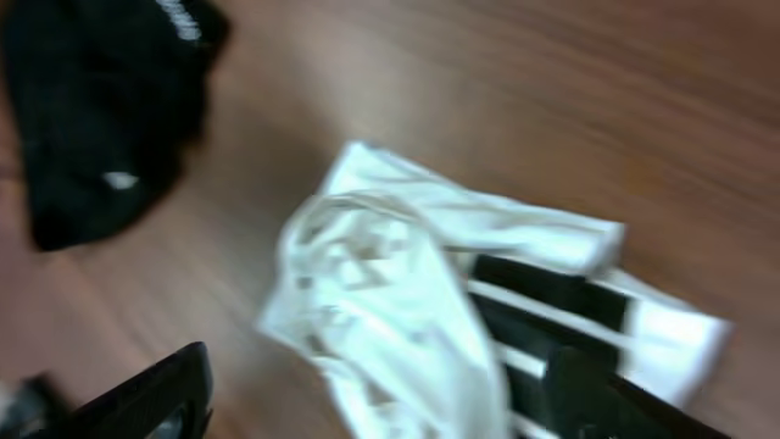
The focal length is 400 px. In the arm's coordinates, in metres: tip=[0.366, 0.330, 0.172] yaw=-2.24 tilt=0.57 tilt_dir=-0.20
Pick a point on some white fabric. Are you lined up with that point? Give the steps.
White fabric: pixel (369, 309)
Going straight down, the gripper lands at: (453, 298)
Offset right in the picture ≈ -0.052 m
Offset up in the picture ≈ -0.010 m
Picture right, in the arm's axes = (cos(yaw), sin(yaw)) = (cos(-2.24), sin(-2.24)) = (-0.620, -0.784)
Picture up, in the arm's axes = (-sin(yaw), cos(yaw)) = (0.784, -0.620)
Move = offset right * picture right + offset up * picture up = -0.052 * (-0.620, -0.784) + (-0.010) * (0.784, -0.620) = (0.024, 0.047) m
Goal = tip + move = (0.366, 0.330) + (0.024, 0.047) = (0.390, 0.377) m
Distance to move = sqrt(0.024^2 + 0.047^2) = 0.053 m
Lined up (within 0.02 m)? 0.053 >= 0.02, so no
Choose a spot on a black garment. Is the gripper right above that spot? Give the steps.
Black garment: pixel (110, 59)
Going straight down, the gripper lands at: (453, 298)
Offset right in the picture ≈ -0.311 m
Offset up in the picture ≈ 0.195 m
Picture right, in the arm's axes = (cos(yaw), sin(yaw)) = (cos(-2.24), sin(-2.24)) = (-0.620, -0.784)
Picture up, in the arm's axes = (-sin(yaw), cos(yaw)) = (0.784, -0.620)
Move = offset right * picture right + offset up * picture up = -0.311 * (-0.620, -0.784) + 0.195 * (0.784, -0.620) = (0.346, 0.123) m
Goal = tip + move = (0.366, 0.330) + (0.346, 0.123) = (0.712, 0.453) m
Distance to move = sqrt(0.346^2 + 0.123^2) = 0.367 m
Lined up (within 0.02 m)? 0.367 >= 0.02, so no
